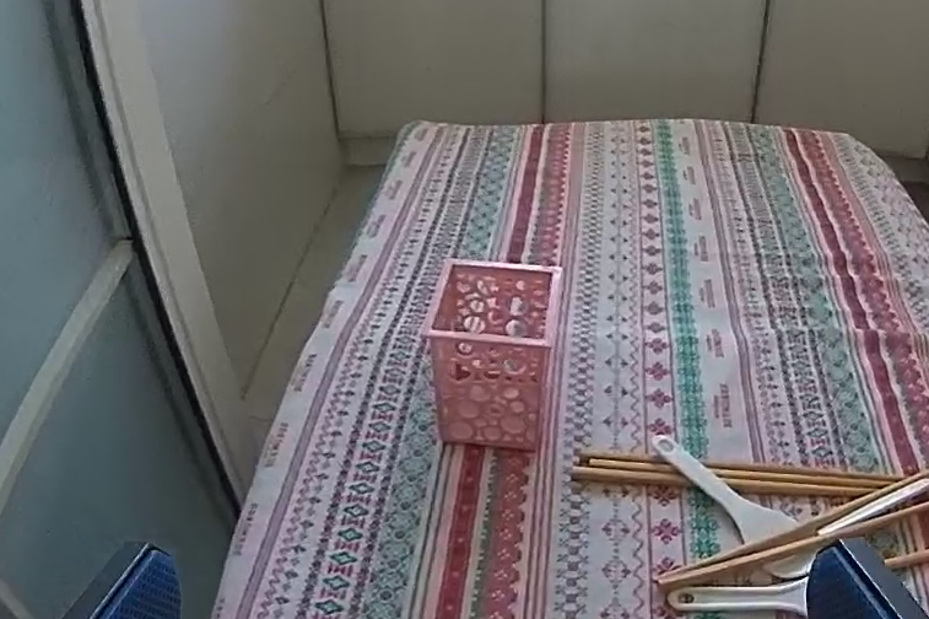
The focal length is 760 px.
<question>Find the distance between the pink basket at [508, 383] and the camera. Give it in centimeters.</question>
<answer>46.3 cm.</answer>
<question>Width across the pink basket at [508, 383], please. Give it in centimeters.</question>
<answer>7.2 cm.</answer>
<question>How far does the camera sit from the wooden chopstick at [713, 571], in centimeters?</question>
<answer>41.9 cm.</answer>
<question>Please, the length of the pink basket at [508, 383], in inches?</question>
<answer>4.7 in.</answer>
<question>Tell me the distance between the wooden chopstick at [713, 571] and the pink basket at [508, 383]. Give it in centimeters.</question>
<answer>16.9 cm.</answer>
